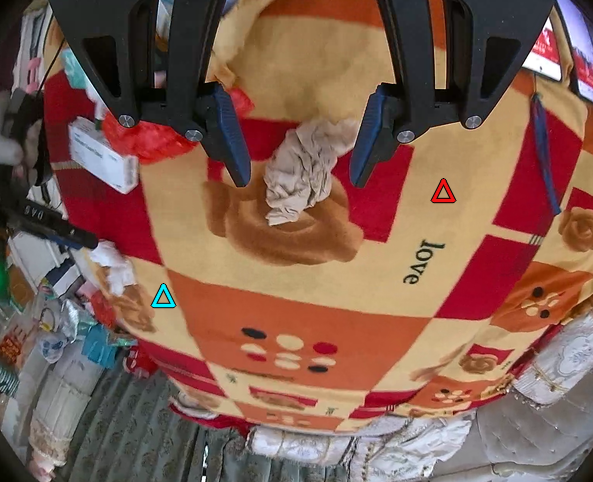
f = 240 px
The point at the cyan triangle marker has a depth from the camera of thirty centimetres.
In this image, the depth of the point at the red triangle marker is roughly sixteen centimetres.
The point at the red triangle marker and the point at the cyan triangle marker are thirty-six centimetres apart.
